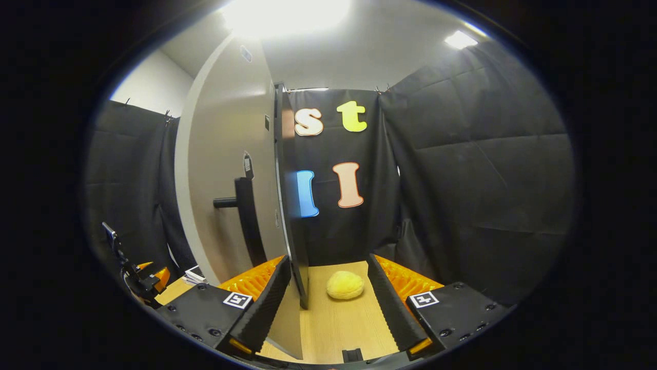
Question: How much distance separates the camera from the point at x=421, y=174?
Answer: 773 millimetres.

Question: Find the distance between the point at x=284, y=205 and the camera.
Answer: 409 millimetres.

Question: How far does the camera sit from the point at x=356, y=143?
Answer: 1039 millimetres.

Question: From where this photo was taken, how far away is the point at x=298, y=88?
Answer: 1047 millimetres.

Question: Between the point at x=371, y=171 and the point at x=387, y=127, what's the distance?
Answer: 383 millimetres.

